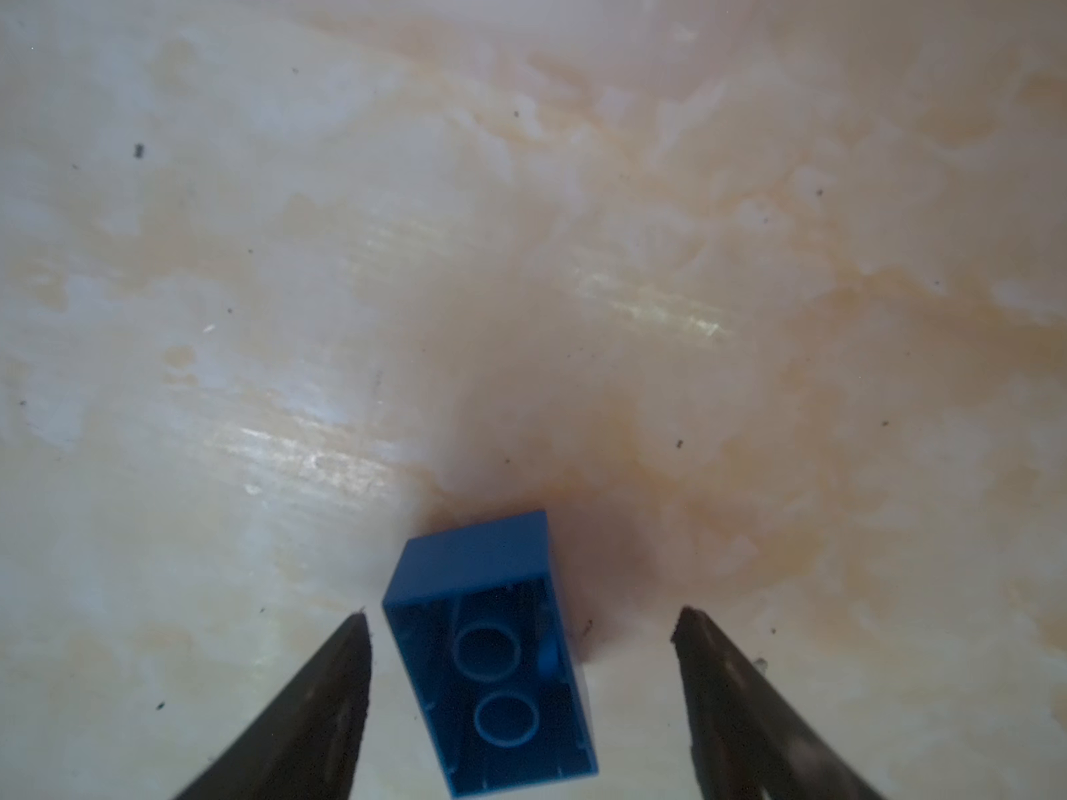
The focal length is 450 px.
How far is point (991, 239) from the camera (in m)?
0.088
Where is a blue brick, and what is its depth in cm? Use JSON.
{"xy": [471, 598], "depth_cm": 8.5}
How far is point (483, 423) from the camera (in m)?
0.098
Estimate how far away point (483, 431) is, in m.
0.098
